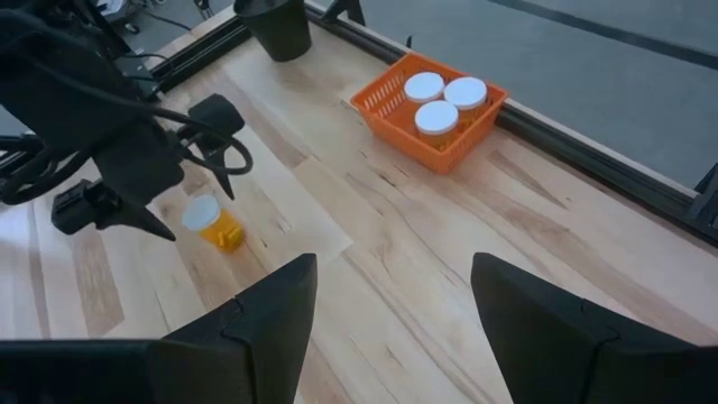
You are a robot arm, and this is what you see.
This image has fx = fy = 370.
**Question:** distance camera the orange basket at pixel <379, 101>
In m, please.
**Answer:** The camera is separated from the orange basket at pixel <379, 101> by 0.473 m.

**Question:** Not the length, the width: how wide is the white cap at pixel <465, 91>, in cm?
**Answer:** The white cap at pixel <465, 91> has a width of 4.3 cm.

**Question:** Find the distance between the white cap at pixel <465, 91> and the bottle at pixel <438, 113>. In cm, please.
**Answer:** From the white cap at pixel <465, 91> to the bottle at pixel <438, 113> it is 4.2 cm.

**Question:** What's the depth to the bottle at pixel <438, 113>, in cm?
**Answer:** The camera is separated from the bottle at pixel <438, 113> by 38.6 cm.

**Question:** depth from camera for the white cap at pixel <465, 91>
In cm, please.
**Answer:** The white cap at pixel <465, 91> appears at a camera distance of 39.4 cm.

